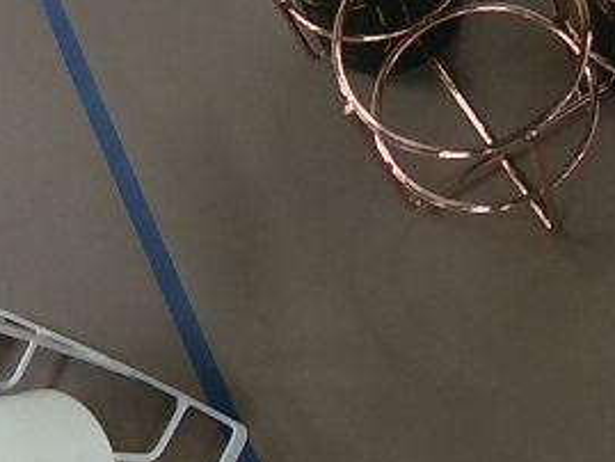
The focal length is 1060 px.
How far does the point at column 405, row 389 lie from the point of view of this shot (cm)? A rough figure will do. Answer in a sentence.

Seen from the camera, the point at column 405, row 389 lies at a depth of 44 cm.

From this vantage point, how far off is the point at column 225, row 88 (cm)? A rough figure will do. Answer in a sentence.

The camera is separated from the point at column 225, row 88 by 50 cm.

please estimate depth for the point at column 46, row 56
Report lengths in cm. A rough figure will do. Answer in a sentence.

The point at column 46, row 56 lies at roughly 54 cm from the camera.

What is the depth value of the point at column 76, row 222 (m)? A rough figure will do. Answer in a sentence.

Seen from the camera, the point at column 76, row 222 lies at a depth of 0.50 m.

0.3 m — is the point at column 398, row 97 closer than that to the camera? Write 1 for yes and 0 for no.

0

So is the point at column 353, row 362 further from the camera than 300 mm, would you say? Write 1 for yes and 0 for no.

1

